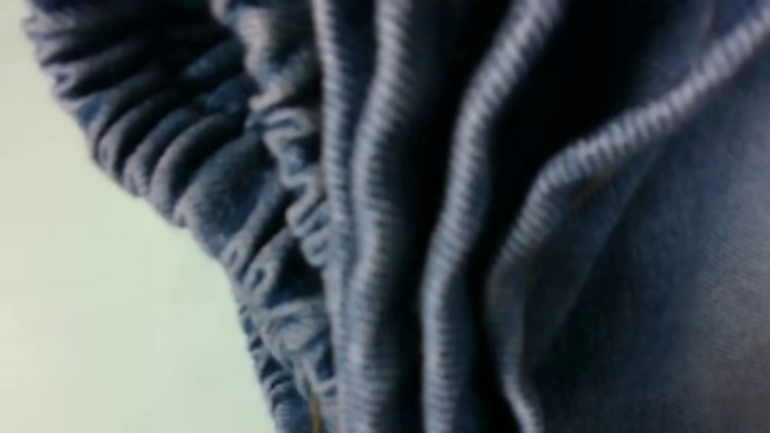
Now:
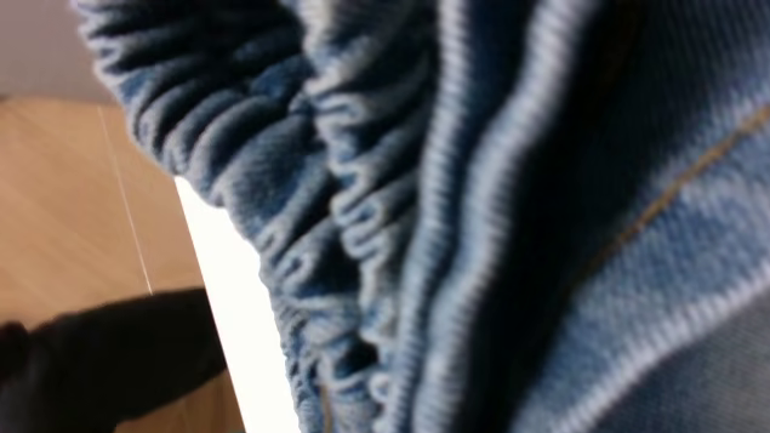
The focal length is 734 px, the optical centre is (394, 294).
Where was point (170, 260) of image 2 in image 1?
out of view
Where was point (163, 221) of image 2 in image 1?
out of view
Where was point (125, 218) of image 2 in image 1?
out of view
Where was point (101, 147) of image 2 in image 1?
out of view
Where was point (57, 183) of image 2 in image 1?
out of view
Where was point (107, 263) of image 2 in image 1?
out of view
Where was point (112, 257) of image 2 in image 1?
out of view
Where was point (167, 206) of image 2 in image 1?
out of view
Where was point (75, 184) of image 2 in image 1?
out of view
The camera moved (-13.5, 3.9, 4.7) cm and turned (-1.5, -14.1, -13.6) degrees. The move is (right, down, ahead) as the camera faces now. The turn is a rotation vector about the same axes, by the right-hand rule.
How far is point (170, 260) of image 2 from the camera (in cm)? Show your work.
Match in image 1: out of view, so can't triangulate
Estimated depth ≈ 102.6 cm
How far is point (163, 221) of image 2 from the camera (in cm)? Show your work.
Match in image 1: out of view, so can't triangulate
Estimated depth ≈ 103.0 cm
